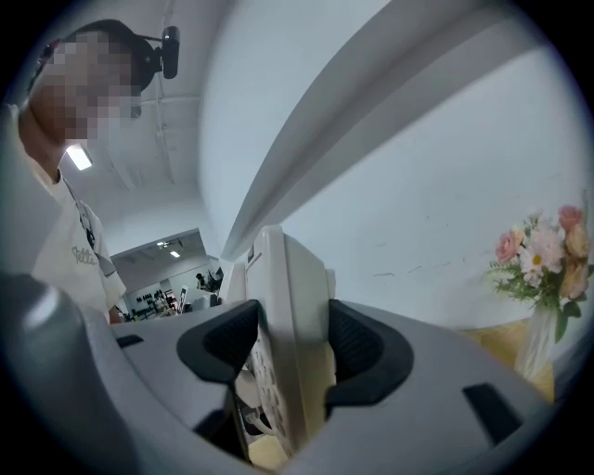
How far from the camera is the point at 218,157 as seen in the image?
33.74 inches

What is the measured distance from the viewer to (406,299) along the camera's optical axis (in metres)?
0.357

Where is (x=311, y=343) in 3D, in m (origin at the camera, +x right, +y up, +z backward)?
(0.010, -0.071, -0.077)

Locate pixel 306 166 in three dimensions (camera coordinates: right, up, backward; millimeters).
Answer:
(44, 269, -526)

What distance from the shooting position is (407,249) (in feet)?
1.085

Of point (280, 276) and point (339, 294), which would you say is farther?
point (339, 294)

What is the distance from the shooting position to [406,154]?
26.3 centimetres

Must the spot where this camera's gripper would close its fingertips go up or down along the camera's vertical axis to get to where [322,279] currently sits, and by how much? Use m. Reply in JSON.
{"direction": "up", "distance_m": 0.022}

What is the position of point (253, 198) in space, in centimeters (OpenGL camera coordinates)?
(-22.1, 18.6, -71.6)

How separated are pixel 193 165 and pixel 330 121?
2727 millimetres

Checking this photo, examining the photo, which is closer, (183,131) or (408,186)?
(408,186)

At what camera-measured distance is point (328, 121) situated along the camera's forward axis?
36.3 centimetres

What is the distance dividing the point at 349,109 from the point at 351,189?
249 millimetres

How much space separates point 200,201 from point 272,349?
313.9 cm

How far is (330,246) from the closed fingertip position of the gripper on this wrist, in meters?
0.474

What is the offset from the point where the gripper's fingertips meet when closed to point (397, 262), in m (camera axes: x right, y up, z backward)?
(0.313, -0.031, -0.256)

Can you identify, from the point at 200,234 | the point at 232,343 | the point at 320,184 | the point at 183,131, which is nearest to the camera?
the point at 232,343

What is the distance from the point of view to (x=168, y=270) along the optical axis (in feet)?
16.806

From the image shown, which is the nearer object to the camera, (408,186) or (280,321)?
(280,321)

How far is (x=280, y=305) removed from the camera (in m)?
0.077

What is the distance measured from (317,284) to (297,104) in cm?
38.5

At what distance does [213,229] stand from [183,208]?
0.916 metres

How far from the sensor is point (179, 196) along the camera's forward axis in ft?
7.299

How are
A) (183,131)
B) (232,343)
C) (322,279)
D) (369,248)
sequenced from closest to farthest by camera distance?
(232,343)
(322,279)
(369,248)
(183,131)

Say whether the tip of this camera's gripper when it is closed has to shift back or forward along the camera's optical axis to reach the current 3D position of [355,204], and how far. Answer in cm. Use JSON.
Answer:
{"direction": "forward", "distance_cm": 31.7}

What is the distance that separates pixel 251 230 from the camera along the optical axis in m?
1.199

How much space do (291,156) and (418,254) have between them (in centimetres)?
52.7
